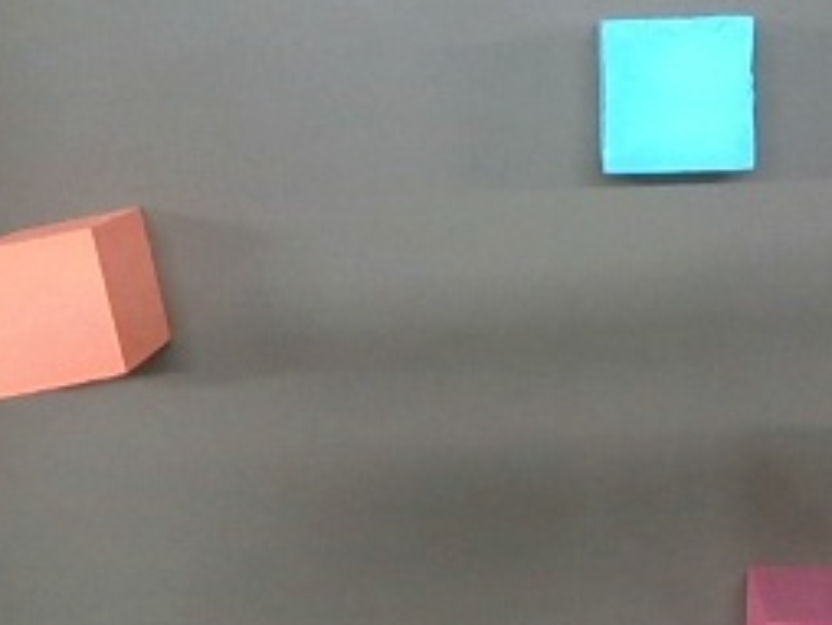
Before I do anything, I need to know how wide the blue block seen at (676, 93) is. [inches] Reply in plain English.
The breadth of the blue block seen at (676, 93) is about 2.4 inches.

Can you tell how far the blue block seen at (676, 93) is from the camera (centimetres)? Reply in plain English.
The blue block seen at (676, 93) lies at roughly 49.7 centimetres from the camera.

